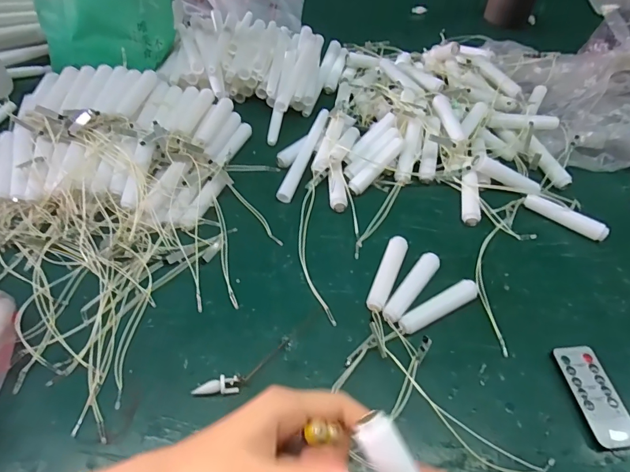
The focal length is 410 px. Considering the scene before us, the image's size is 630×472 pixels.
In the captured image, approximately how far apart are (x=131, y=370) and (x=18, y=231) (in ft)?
0.673

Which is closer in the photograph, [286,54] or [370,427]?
[370,427]

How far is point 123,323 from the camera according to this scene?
37.9 cm

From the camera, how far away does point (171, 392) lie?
34.4 centimetres

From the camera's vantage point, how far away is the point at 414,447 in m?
0.342

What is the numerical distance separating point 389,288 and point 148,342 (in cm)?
23.5

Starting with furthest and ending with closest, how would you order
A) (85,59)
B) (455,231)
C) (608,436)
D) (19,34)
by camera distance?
(19,34)
(85,59)
(455,231)
(608,436)

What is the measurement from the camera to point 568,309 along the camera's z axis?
42.8 centimetres

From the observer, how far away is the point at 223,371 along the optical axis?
0.359 meters

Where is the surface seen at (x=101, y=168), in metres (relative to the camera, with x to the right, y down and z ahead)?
(-0.235, -0.074, 0.442)

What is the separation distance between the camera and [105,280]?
1.292 ft

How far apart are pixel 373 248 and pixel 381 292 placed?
58mm

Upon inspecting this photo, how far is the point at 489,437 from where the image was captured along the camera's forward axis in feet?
1.131

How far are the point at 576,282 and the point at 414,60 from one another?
1.399 ft

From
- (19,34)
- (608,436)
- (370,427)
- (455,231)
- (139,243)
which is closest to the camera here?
(370,427)

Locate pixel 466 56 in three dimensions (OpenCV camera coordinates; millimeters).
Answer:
(237, -283, 663)

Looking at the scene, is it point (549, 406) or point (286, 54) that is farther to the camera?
point (286, 54)

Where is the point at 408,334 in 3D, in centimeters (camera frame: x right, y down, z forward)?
(8.6, 9.1, 38.7)

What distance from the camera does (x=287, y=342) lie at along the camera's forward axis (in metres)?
0.381

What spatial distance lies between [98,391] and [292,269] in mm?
207

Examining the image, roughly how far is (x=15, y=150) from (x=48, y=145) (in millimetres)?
35

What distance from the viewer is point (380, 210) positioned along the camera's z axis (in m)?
0.488

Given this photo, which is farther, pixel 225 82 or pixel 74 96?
pixel 225 82
